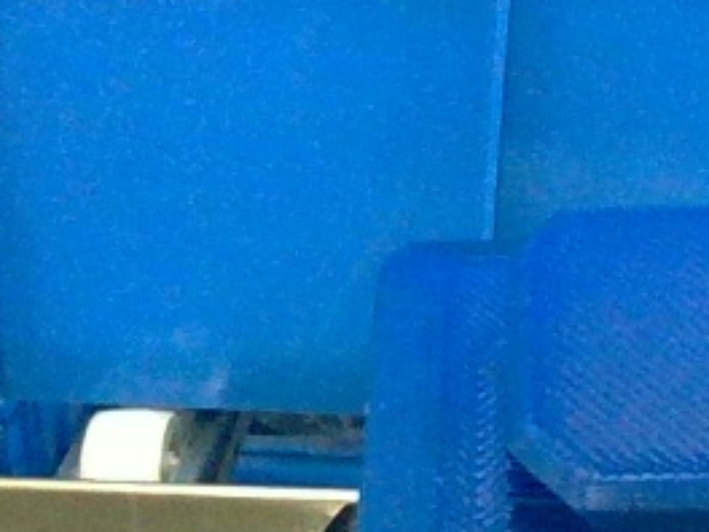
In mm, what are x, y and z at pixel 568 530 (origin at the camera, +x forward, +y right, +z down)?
(66, 13, 17)

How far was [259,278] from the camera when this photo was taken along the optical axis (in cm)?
29.0

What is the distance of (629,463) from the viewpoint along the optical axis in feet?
0.20

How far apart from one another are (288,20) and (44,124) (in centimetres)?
6.5

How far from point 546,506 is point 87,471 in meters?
0.26

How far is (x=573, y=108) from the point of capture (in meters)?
0.26

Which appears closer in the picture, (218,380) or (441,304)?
(441,304)

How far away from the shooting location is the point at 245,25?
25.9 cm

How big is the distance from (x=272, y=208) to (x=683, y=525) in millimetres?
224

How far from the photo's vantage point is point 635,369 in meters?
0.07

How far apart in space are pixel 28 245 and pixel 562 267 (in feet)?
0.78

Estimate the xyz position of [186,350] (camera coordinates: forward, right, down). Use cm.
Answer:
(30.3, -4.4, 2.3)

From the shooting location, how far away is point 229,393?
308 millimetres

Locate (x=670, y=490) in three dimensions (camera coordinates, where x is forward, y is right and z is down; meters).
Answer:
(0.060, 0.018, 0.013)

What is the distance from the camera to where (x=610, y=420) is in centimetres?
6.3

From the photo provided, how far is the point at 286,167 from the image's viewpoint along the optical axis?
0.28 m

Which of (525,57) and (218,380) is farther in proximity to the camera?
(218,380)

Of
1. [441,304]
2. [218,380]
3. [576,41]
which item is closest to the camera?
[441,304]

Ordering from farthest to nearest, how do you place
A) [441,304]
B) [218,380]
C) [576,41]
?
[218,380] > [576,41] > [441,304]

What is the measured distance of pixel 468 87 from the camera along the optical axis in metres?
0.26

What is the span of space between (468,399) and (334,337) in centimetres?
22.5

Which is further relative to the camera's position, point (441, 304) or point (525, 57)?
point (525, 57)

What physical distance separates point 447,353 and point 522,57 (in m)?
0.19
